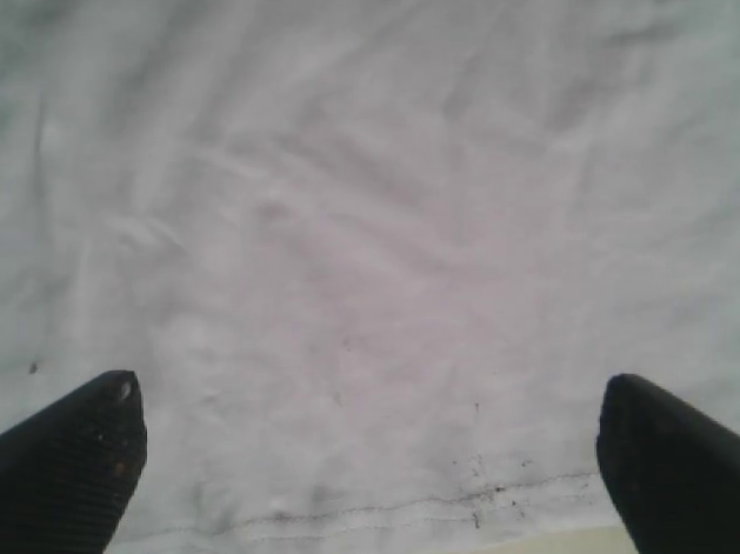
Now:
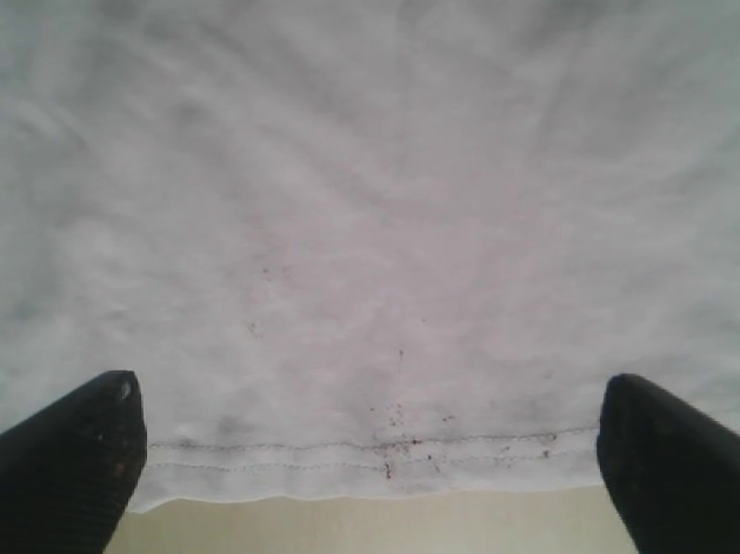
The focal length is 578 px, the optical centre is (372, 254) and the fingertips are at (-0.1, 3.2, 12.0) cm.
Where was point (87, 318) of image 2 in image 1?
[183, 405]
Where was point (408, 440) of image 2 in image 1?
[492, 488]
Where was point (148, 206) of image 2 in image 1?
[237, 297]
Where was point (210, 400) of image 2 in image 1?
[301, 471]
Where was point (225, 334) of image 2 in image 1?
[311, 407]
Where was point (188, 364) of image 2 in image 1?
[279, 439]
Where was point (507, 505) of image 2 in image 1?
[592, 541]
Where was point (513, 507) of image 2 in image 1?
[598, 543]
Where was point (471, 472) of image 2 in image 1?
[554, 513]
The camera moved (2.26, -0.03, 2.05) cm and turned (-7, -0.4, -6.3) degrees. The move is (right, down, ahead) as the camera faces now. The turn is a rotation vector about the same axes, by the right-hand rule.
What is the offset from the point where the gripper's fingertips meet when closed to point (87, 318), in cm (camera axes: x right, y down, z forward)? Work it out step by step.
Same point in image 1: (183, 405)
Lens distortion: small
Without the rotation = (183, 405) rotated by (7, 0.4, 6.3) degrees = (180, 311)
Parallax in x = 180 − 87 = 93 px
Pixels from centre = 180 − 372 = -192 px
Depth = (focal length × move right − pixels from centre × move ahead) / parallax = (578 × 2.26 − (-192) × 2.05) / 93 = (1306.28 − (-393.6)) / 93 = 1699.88 / 93 = 18.3 cm
Right of the camera = (x − centre x) × depth / focal length = (87 − 372) × 18.3 / 578 = -9.0 cm
Down from the camera = (y − centre y) × depth / focal length = (318 − 254) × 18.3 / 578 = 2.0 cm
Offset = (right, down, depth) − fingertips = (-9.0, 2.0, 18.3) − (-0.1, 3.2, 12.0) = (-8.9, -1.2, 6.3) cm
Between the fingers? no
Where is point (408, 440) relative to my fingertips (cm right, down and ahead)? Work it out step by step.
Same point in image 1: (492, 488)
Lens distortion: small
Without the rotation = (492, 488) rotated by (7, 0.4, 6.3) degrees = (470, 421)
Parallax in x = 470 − 408 = 62 px
Pixels from centre = 470 − 372 = 98 px
Depth = (focal length × move right − pixels from centre × move ahead) / parallax = (578 × 2.26 − 98 × 2.05) / 62 = (1306.28 − 200.9) / 62 = 1105.38 / 62 = 17.8 cm
Right of the camera = (x − centre x) × depth / focal length = (408 − 372) × 17.8 / 578 = 1.1 cm
Down from the camera = (y − centre y) × depth / focal length = (440 − 254) × 17.8 / 578 = 5.7 cm
Offset = (right, down, depth) − fingertips = (1.1, 5.7, 17.8) − (-0.1, 3.2, 12.0) = (1.2, 2.5, 5.8) cm
Between the fingers? no
